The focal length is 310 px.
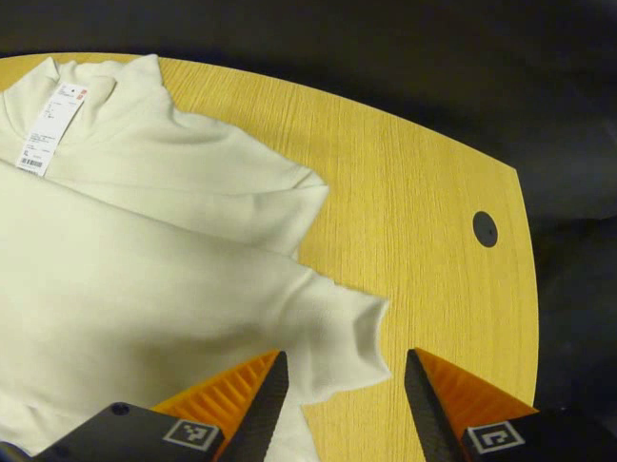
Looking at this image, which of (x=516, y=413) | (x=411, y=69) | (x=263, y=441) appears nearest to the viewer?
(x=516, y=413)

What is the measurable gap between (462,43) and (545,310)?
767 mm

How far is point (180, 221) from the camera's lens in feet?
0.81

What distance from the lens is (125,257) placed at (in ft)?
0.68

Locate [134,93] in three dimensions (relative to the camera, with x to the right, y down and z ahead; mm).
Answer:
(-170, -143, 225)

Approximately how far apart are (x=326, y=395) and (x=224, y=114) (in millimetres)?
312

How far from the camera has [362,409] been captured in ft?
0.78

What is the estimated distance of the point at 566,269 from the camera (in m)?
0.52

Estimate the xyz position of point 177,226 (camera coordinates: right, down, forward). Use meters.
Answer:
(-0.111, -0.004, 0.240)

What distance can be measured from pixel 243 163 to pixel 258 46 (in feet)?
0.52

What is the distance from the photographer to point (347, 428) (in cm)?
22.7

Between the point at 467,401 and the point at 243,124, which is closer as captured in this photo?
the point at 467,401

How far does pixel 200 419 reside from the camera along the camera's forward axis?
8.4 cm

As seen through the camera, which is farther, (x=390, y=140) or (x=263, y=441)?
(x=390, y=140)

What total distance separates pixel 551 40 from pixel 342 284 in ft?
1.19

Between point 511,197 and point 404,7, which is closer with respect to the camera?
point 404,7

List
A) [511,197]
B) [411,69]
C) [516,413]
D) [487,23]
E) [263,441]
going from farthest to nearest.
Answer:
[511,197]
[411,69]
[487,23]
[263,441]
[516,413]

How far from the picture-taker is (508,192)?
0.41m

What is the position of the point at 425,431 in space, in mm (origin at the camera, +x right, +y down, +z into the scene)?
(42, 91, 89)

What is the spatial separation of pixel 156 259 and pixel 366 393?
0.749ft

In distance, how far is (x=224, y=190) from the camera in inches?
10.37

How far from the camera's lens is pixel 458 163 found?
37.8cm

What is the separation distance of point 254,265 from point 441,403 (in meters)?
0.20
